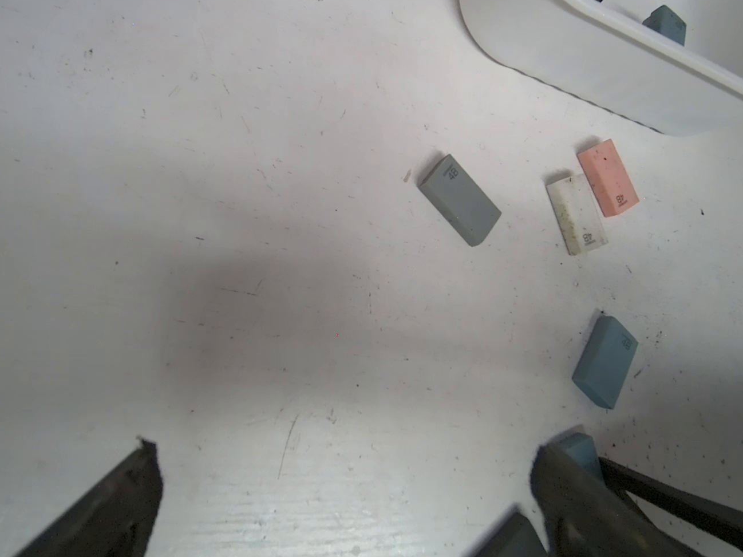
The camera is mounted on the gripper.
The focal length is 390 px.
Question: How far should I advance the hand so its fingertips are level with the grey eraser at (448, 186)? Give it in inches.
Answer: 5.4 in

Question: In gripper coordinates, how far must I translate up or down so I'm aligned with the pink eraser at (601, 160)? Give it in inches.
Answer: up by 0.8 in

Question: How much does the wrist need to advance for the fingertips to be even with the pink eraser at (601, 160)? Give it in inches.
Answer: 7.3 in

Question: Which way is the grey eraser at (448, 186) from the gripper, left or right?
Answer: right

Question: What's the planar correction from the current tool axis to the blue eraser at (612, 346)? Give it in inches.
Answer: right by 6.3 in and down by 2.5 in

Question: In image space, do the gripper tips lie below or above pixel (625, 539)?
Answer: above

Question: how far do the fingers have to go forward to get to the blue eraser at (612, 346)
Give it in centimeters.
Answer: 11.4 cm

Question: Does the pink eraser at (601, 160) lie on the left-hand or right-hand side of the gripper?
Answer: right

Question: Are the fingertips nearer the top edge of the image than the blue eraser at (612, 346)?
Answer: no

